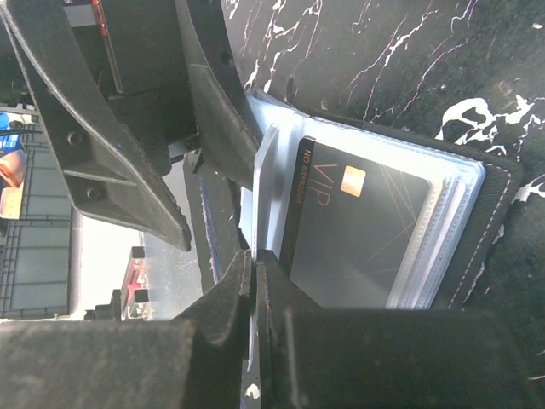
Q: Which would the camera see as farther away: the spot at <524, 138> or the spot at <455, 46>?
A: The spot at <455, 46>
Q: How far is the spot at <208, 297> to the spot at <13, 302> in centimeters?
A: 238.7 cm
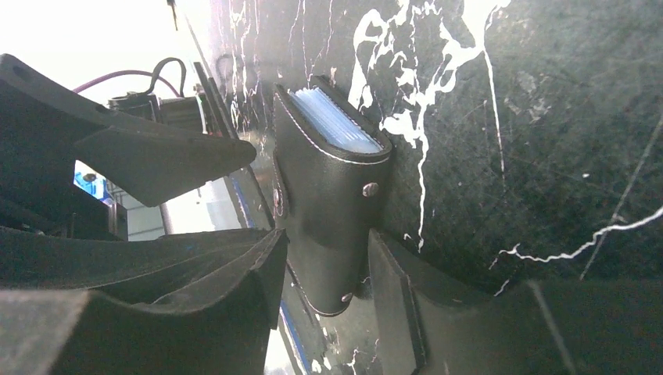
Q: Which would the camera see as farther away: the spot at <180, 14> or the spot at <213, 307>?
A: The spot at <180, 14>
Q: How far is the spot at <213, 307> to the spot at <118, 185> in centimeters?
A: 15.2 cm
